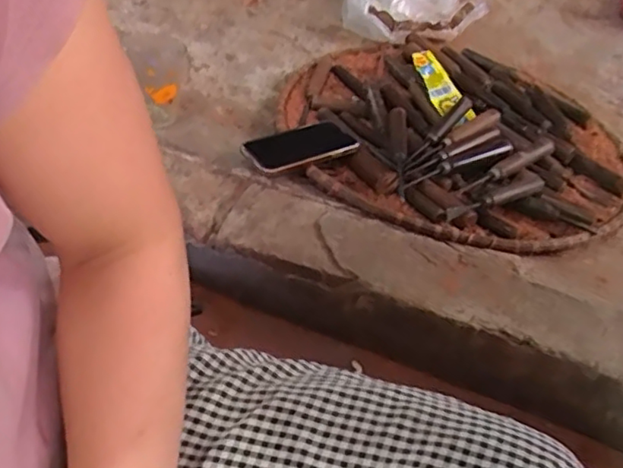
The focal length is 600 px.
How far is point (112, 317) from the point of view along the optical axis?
315 mm

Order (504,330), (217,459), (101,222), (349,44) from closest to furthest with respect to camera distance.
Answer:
(101,222), (217,459), (504,330), (349,44)

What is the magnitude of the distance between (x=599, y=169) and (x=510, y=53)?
32.3cm

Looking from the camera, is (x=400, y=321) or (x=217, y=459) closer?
(x=217, y=459)

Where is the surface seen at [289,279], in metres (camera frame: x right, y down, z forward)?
(-0.025, 0.051, 0.667)

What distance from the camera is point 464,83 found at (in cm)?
97.0

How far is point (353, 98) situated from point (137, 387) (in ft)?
2.291

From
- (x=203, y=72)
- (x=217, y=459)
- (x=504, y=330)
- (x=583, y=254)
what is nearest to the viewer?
(x=217, y=459)

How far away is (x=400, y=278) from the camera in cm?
64.9

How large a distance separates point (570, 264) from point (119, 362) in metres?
0.602

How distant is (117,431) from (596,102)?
1.023 m

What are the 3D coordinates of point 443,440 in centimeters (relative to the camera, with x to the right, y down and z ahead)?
(8.0, 12.5, 37.5)

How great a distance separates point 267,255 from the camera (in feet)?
2.152

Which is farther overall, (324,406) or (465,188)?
(465,188)

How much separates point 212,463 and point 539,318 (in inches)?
16.04

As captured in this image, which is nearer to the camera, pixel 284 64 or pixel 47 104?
pixel 47 104

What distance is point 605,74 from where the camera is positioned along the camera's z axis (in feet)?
3.777

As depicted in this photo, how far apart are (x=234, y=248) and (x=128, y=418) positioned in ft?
1.184

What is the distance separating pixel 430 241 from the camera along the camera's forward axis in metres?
0.689

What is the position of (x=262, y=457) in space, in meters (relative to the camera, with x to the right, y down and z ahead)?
(-0.030, 0.137, 0.372)

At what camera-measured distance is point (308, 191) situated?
28.55 inches

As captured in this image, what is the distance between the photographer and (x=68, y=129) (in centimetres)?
24.0

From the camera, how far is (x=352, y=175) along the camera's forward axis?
0.766 meters
